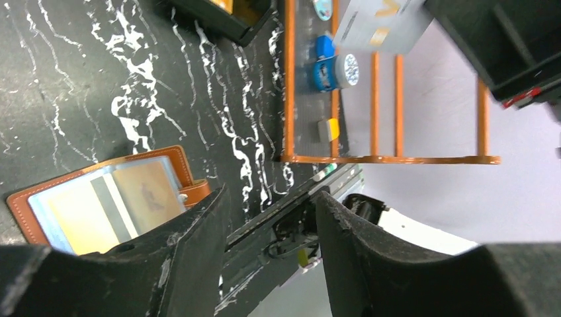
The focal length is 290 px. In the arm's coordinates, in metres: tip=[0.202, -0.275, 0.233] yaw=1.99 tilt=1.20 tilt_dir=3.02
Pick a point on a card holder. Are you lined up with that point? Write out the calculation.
Card holder: at (195, 188)
Where the gripper would land if lowered straight down: (103, 185)
Gap right in the image ≈ 0.065 m
Gap up in the image ≈ -0.003 m
Image right, in the arm's axes = (cos(yaw), sin(yaw)) = (cos(1.99), sin(1.99)) = (-0.407, 0.913)
Image up, in the arm's axes = (-sin(yaw), cos(yaw)) = (-0.913, -0.407)
Move = gap right × image right + gap up × image up = 0.065 × (-0.407, 0.913) + (-0.003) × (-0.913, -0.407) = (-0.024, 0.061) m
New position = tip + move = (0.202, -0.275) + (-0.024, 0.061) = (0.178, -0.214) m
Distance to move = √((-0.024)² + 0.061²) = 0.066 m
Lined up (within 0.02 m)? 0.066 ≥ 0.02, so no
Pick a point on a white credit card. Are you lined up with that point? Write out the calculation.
White credit card: at (384, 24)
Where the gripper would land if lowered straight down: (103, 185)
Gap right in the image ≈ 0.048 m
Gap up in the image ≈ 0.098 m
Image right, in the arm's axes = (cos(yaw), sin(yaw)) = (cos(1.99), sin(1.99)) = (-0.407, 0.913)
Image up, in the arm's axes = (-sin(yaw), cos(yaw)) = (-0.913, -0.407)
Move = gap right × image right + gap up × image up = 0.048 × (-0.407, 0.913) + 0.098 × (-0.913, -0.407) = (-0.109, 0.004) m
New position = tip + move = (0.202, -0.275) + (-0.109, 0.004) = (0.093, -0.271) m
Distance to move = √((-0.109)² + 0.004²) = 0.109 m
Lined up (within 0.02 m)? 0.109 ≥ 0.02, so no
